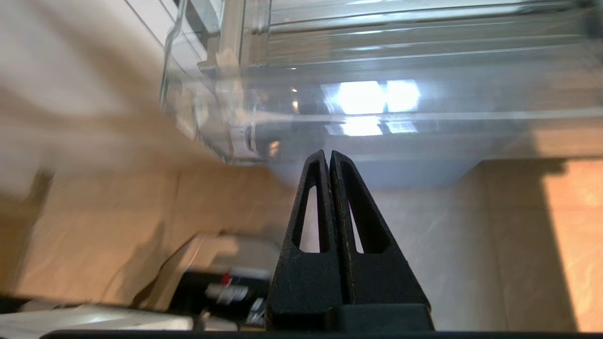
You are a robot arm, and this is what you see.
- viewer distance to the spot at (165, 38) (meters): 0.51
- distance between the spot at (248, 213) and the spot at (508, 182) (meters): 0.97
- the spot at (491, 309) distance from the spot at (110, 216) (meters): 1.48
